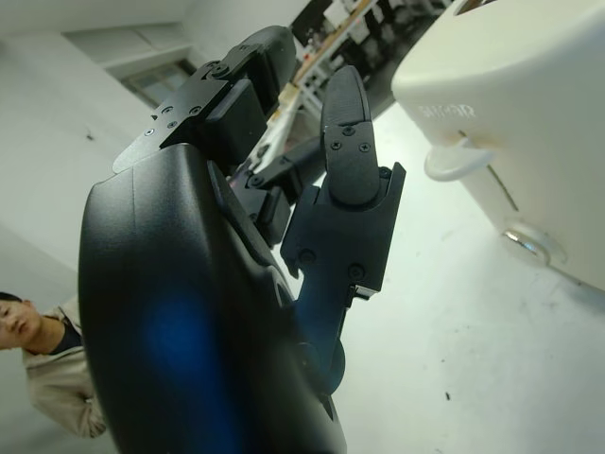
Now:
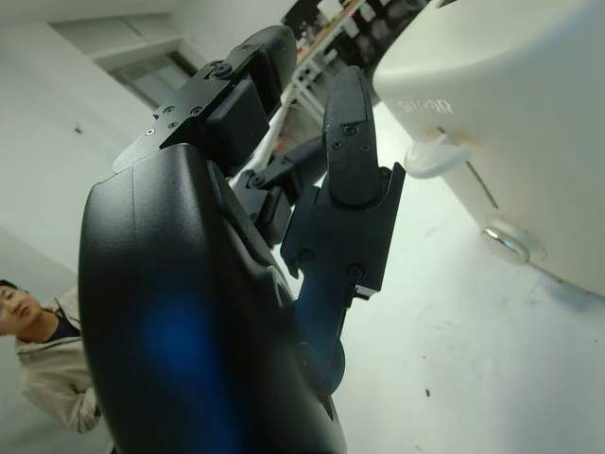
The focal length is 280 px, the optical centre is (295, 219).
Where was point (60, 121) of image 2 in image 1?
[72, 128]
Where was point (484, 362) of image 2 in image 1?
[504, 365]
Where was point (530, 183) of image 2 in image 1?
[552, 186]
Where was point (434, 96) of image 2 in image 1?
[456, 101]
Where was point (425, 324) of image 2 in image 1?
[443, 328]
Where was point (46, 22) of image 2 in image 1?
[60, 32]
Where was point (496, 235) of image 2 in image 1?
[516, 238]
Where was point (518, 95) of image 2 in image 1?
[542, 99]
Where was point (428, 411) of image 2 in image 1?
[448, 415]
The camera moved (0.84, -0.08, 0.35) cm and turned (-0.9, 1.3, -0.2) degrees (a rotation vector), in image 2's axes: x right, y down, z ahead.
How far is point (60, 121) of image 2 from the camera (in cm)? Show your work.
In image 1: (72, 128)
Lens distortion: small
With the camera's turn undone = (72, 128) rotated by (0.9, -1.3, 0.2) degrees = (61, 121)
Disparity in x = 61 − 60 = 1 px, too small to triangulate
Depth by eye ≈ 211.8 cm
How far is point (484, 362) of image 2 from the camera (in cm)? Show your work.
In image 1: (504, 365)
Lens distortion: small
With the camera's turn undone = (504, 365) rotated by (0.9, -1.3, 0.2) degrees = (492, 358)
Disparity in x = 492 − 484 = 8 px, too small to triangulate
Depth by eye ≈ 19.0 cm
